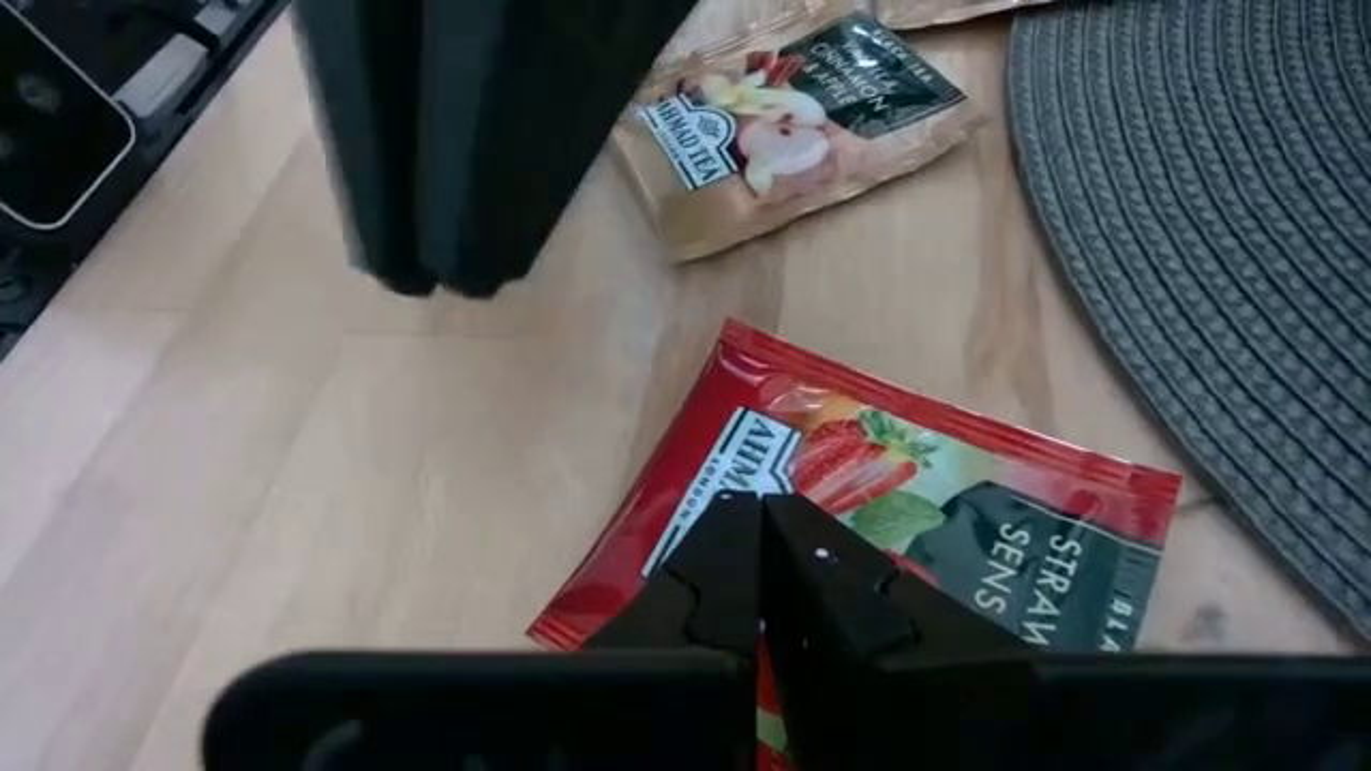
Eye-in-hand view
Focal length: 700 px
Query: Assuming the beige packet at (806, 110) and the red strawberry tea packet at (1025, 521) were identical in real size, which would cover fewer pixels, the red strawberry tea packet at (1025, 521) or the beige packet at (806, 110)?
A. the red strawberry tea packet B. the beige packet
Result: B
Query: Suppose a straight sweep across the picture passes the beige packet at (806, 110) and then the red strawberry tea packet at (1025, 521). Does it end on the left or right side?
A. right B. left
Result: A
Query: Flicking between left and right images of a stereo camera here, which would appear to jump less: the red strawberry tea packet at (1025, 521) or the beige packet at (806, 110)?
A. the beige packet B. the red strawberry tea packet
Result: A
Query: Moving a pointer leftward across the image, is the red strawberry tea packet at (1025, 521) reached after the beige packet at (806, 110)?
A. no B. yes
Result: A
